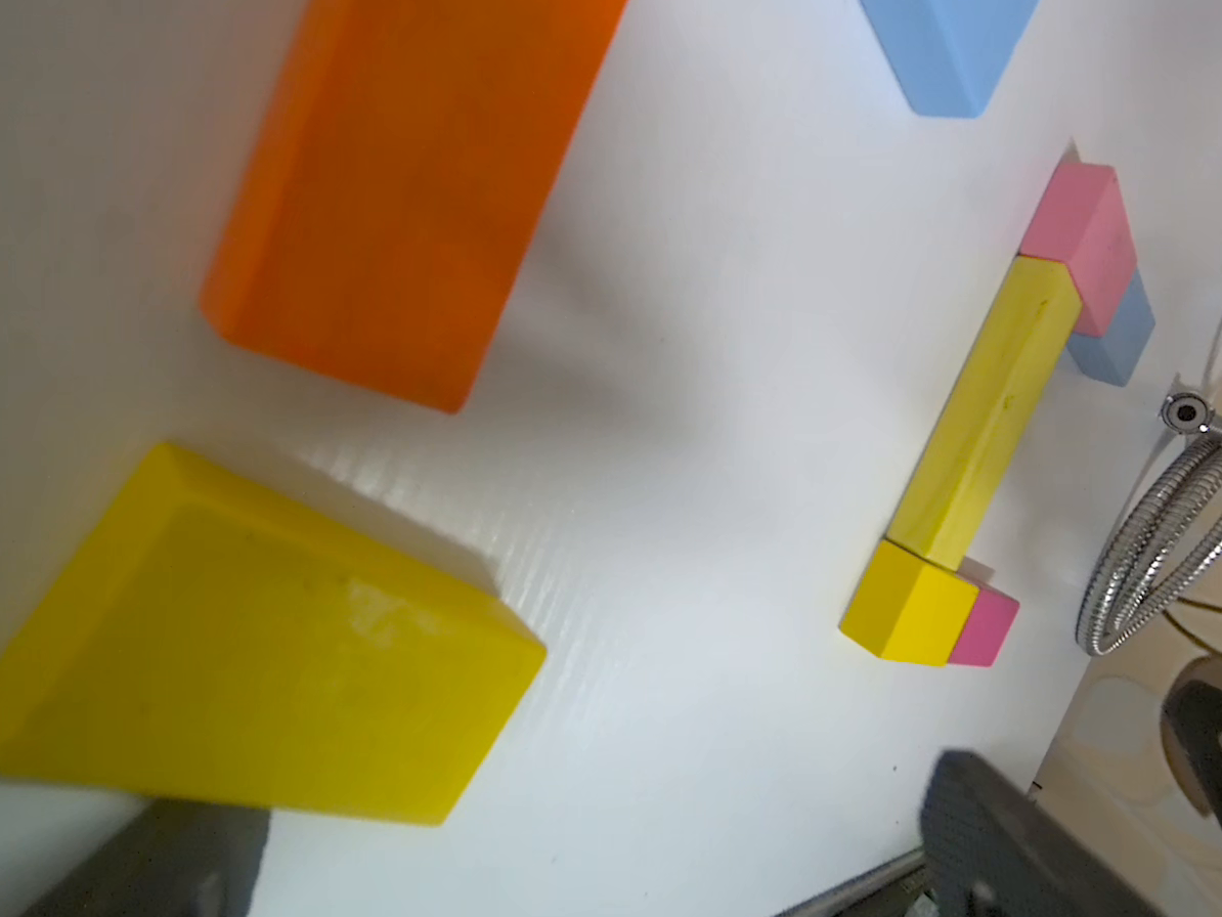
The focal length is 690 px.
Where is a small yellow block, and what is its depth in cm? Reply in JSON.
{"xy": [252, 638], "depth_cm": 7.5}
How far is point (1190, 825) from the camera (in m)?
0.515
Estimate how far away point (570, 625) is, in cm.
13.0
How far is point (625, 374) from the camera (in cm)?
11.9
